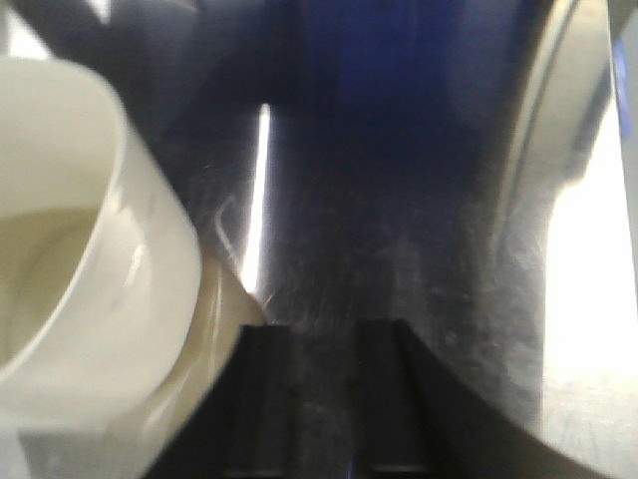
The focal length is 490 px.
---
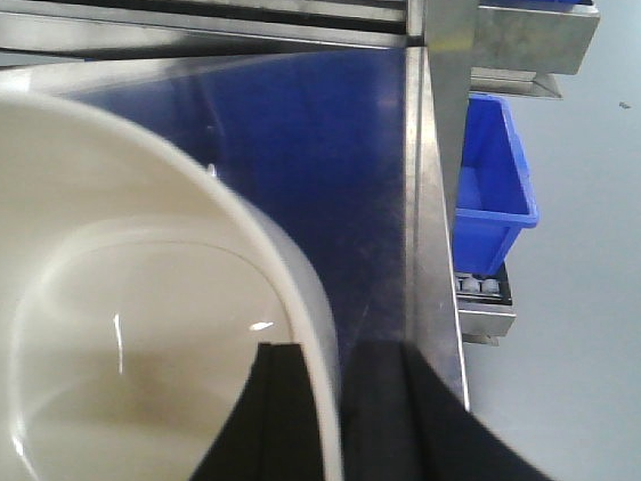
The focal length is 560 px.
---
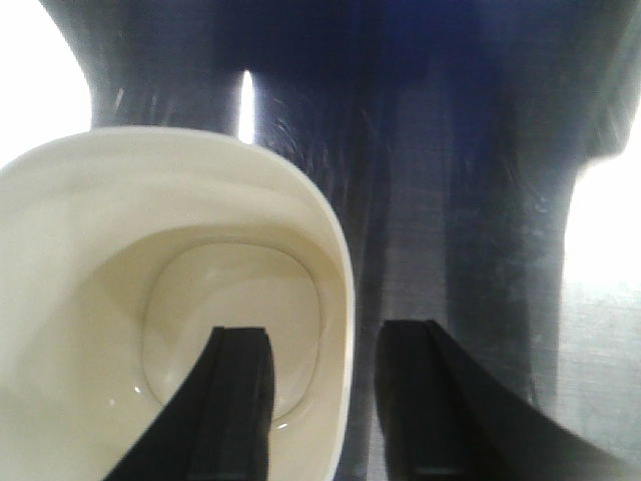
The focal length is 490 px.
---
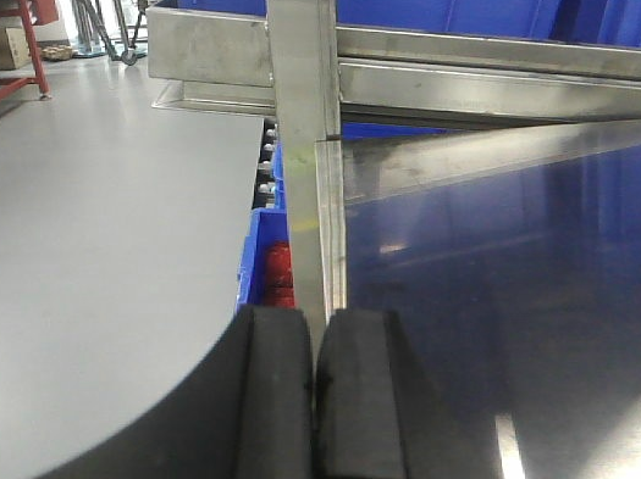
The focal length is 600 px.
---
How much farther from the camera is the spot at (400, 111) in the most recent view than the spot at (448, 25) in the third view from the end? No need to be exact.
12 cm
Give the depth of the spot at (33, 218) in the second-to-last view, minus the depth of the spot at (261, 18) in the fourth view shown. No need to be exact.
-46 cm
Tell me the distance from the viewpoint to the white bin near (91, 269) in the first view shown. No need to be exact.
16 cm
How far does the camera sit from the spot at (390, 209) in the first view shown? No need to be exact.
29 cm
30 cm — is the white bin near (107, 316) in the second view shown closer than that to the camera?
yes
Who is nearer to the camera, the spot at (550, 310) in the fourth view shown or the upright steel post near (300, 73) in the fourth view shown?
the spot at (550, 310) in the fourth view shown
